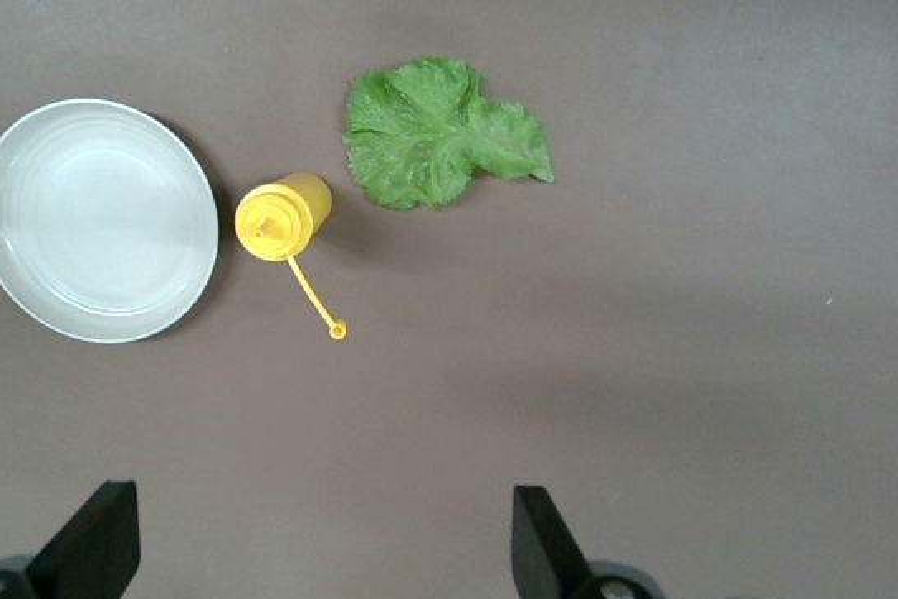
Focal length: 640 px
Question: Which horizontal direction in the frame leads the yellow squeeze bottle to the leaf? Answer in JSON.
Answer: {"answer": "right"}

Question: Relative to the photo, should the yellow squeeze bottle be pushed down or up so it arrives at the leaf? Answer in JSON.
Answer: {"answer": "up"}

